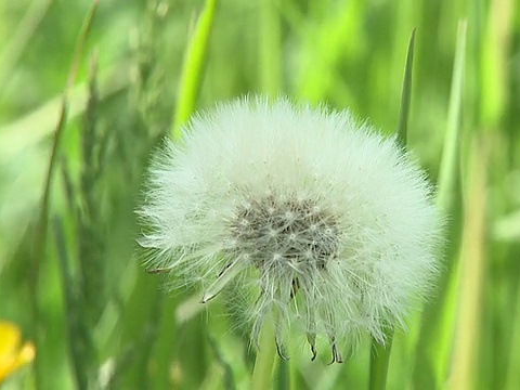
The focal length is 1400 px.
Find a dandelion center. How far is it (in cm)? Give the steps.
Position in the image: (285, 233)
Edge pixels: (231, 225), (338, 239)
Span in pixels = √((338 − 231)² + (239 − 225)²) = 108 px
True span ≈ 1.6 cm
Depth = focal length × true span / span in pixels = 1400 × 1.6 / 108 = 20.7 cm
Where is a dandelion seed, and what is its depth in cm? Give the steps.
Position in the image: (295, 220)
Edge pixels: (152, 166), (436, 270)
Span in pixels = √((436 − 152)² + (270 − 166)²) = 302 px
True span ≈ 4.5 cm
Depth = focal length × true span / span in pixels = 1400 × 4.5 / 302 = 20.9 cm
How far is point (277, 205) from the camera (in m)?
0.20
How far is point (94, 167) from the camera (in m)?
0.26
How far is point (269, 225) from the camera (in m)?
0.20
